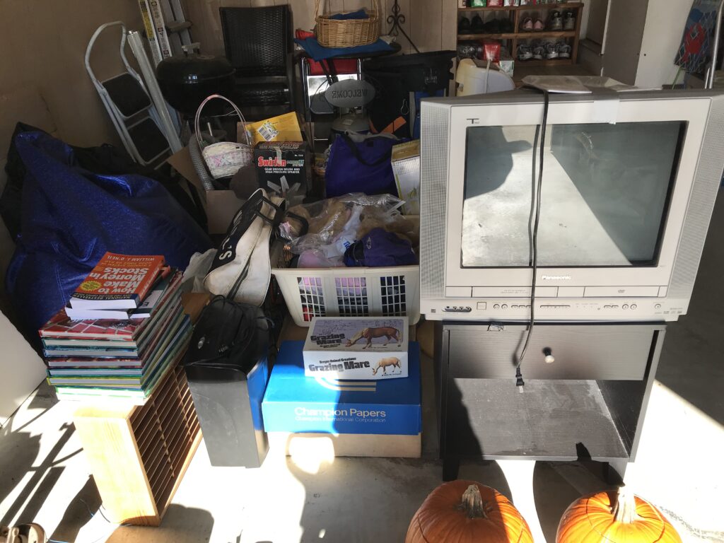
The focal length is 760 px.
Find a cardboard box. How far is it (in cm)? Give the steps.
Location: (339, 399)
Edges: (264, 394), (419, 404)
Size in pixels = sqrt((419 - 264)**2 + (404 - 394)**2) = 155 px
Real size ~ 44.1 cm
Distance from the camera = focal length * real size / size in pixels = 760 * 44.1 / 155 = 216.2 cm
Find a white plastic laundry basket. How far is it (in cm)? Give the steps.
Location: (351, 292)
Edges: (281, 292), (419, 292)
Size in pixels = 419 - 281 = 138 px
Real size ~ 43.8 cm
Distance from the camera = focal length * real size / size in pixels = 760 * 43.8 / 138 = 241.2 cm
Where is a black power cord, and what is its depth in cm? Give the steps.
Location: (535, 244)
Edges: (522, 389), (546, 92)
Size in pixels = sqrt((546 - 522)**2 + (389 - 92)**2) = 298 px
Real size ~ 68.9 cm
Distance from the camera = focal length * real size / size in pixels = 760 * 68.9 / 298 = 175.7 cm
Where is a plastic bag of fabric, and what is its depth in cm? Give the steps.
Location: (85, 226)
Edges: (18, 242), (179, 206)
Size in pixels = sqrt((179 - 18)**2 + (242 - 206)**2) = 165 px
Real size ~ 59.2 cm
Distance from the camera = focal length * real size / size in pixels = 760 * 59.2 / 165 = 272.7 cm
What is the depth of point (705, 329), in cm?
278.5
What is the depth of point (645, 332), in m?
1.875
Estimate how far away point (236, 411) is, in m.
2.115
